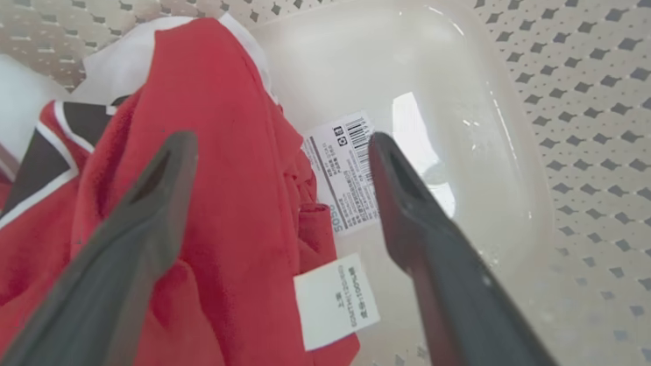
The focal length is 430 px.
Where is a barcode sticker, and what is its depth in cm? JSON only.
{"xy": [336, 140], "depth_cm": 27.0}
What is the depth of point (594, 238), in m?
0.198
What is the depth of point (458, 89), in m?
0.269
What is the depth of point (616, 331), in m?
0.164
